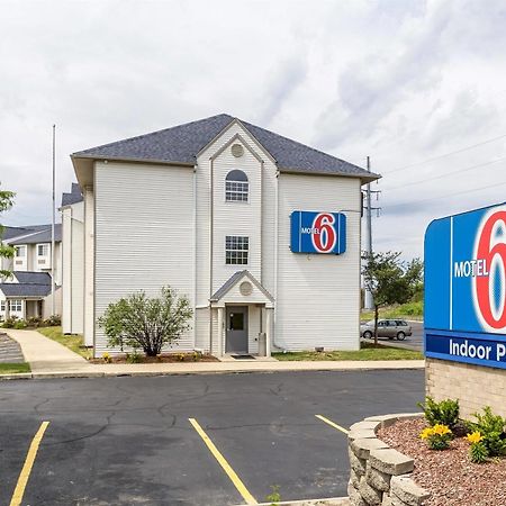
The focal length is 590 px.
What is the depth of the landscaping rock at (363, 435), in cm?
721.9
